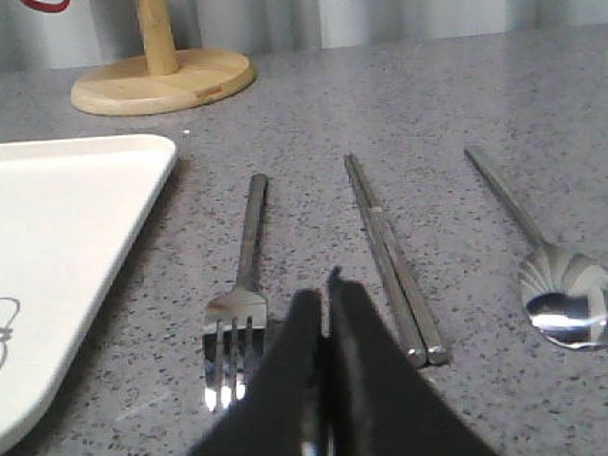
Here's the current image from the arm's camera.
From the camera's own point of view, is the spoon at (570, 297) toward its right or left?
[A] left
[B] right
Answer: [B]
To slide the spoon at (570, 297) toward the silver fork at (234, 327), which way do I push it, right or left, from the camera's view?
[A] right
[B] left
Answer: [B]
